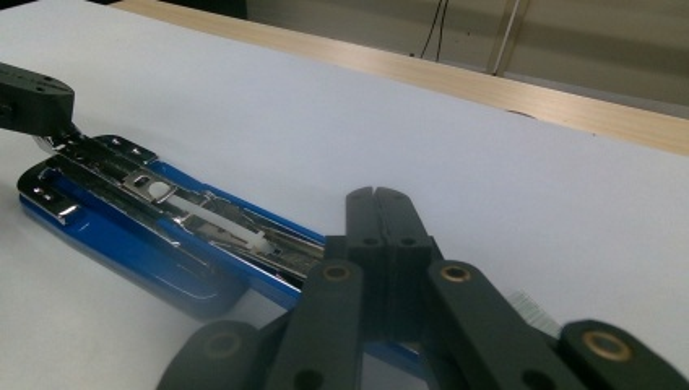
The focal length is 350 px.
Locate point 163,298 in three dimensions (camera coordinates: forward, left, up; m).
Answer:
(0.144, 0.074, -0.042)

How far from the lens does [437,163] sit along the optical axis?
20.9cm

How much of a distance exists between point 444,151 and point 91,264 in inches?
7.58

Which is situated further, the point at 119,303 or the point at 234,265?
the point at 119,303

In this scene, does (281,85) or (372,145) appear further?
(281,85)

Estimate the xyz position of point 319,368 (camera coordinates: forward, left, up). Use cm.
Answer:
(4.6, 0.3, -2.3)

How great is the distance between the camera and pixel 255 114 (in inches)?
9.63

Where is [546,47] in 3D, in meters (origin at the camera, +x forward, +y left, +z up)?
(1.170, -0.677, 0.489)

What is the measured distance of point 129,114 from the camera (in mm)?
244

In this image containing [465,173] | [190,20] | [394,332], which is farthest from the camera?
[190,20]

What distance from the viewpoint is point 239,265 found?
0.119 meters

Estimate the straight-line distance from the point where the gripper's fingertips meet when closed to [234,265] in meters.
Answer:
0.049

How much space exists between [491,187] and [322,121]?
11.6cm

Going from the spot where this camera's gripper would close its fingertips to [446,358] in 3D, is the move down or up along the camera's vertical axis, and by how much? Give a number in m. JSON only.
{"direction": "down", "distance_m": 0.023}

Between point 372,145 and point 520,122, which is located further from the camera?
point 520,122

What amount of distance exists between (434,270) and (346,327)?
0.024 metres

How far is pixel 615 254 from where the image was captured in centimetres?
16.2

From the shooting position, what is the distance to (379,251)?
0.078 m

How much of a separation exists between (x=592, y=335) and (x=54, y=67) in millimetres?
391

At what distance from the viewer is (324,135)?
22.8 cm

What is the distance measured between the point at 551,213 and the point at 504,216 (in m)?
0.026

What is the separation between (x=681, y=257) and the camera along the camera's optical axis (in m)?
0.161

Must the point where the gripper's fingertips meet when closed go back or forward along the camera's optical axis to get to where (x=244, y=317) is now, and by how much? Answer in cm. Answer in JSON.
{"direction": "forward", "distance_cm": 2.6}

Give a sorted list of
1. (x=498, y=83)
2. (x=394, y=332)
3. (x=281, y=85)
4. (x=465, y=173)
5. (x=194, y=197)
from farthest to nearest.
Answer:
(x=498, y=83) > (x=281, y=85) > (x=465, y=173) > (x=194, y=197) > (x=394, y=332)

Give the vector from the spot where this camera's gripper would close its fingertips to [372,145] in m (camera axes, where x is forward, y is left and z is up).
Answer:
(0.108, -0.009, 0.037)

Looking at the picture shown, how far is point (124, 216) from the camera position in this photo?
0.151 metres

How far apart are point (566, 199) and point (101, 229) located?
229 millimetres
